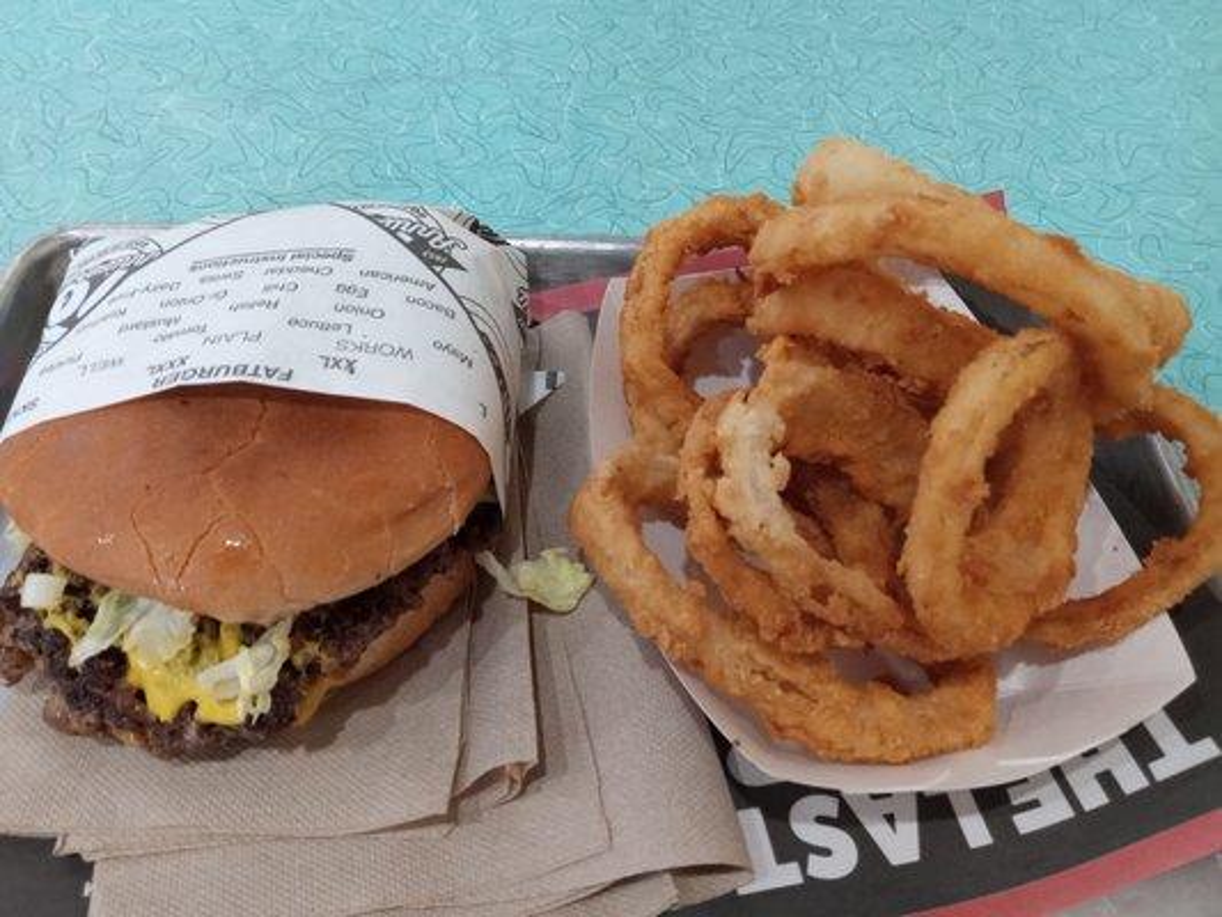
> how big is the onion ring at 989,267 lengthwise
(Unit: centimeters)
about 8.8 cm
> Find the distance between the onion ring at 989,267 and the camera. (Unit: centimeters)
about 36.2 cm
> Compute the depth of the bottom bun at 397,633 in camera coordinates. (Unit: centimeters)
about 40.2 cm
